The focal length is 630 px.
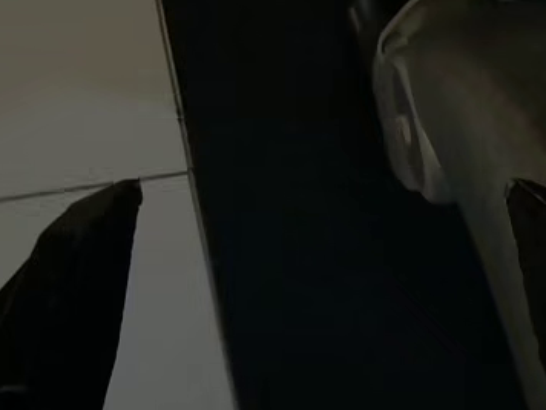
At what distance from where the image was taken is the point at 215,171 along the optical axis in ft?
2.09

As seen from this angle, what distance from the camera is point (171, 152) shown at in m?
0.64

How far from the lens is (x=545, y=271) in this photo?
9.9 cm

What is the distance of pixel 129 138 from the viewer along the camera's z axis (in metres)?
0.63

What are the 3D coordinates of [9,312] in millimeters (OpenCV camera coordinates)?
(-32, 13, 78)

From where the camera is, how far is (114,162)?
2.101 feet

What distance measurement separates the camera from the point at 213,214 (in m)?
0.66

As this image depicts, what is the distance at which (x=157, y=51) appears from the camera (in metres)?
0.60

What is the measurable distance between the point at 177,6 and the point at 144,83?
82 millimetres

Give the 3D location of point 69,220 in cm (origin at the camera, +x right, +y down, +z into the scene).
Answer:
(-2.9, 0.2, 9.2)

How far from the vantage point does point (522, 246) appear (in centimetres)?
10.9

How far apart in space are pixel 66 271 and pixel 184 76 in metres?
0.54

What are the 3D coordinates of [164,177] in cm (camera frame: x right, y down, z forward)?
(-11.0, -2.9, 64.7)

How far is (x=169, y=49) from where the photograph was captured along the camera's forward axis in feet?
1.96
